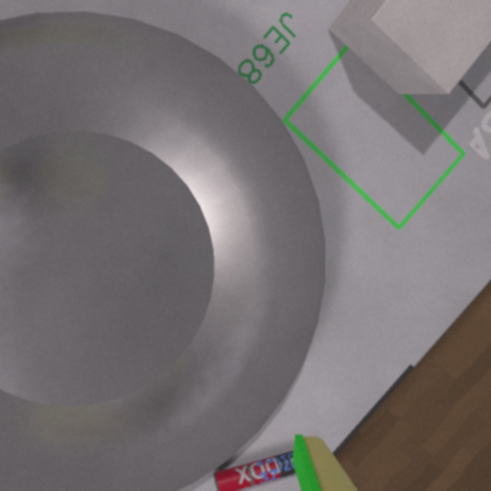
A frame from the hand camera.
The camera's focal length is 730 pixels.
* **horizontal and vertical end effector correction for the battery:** 2 inches right, 6 inches down.
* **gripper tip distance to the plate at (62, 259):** 8 inches.
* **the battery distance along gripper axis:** 7 inches.
